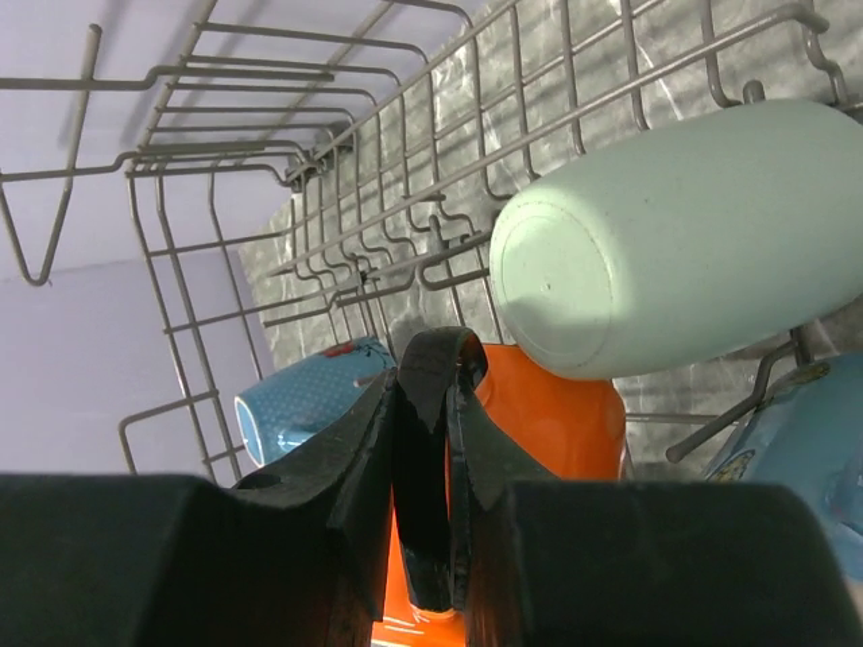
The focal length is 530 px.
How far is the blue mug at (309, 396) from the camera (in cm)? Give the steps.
Real size ~ 11.5 cm
Endpoints: (243, 435), (388, 350)
Size in the image = sqrt((388 - 243)**2 + (435 - 350)**2) = 168 px
Depth = focal length * real size / size in the image = 530 * 11.5 / 168 = 36.3 cm
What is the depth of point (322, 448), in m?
0.09
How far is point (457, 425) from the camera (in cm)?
10.3
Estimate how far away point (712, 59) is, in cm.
21.2
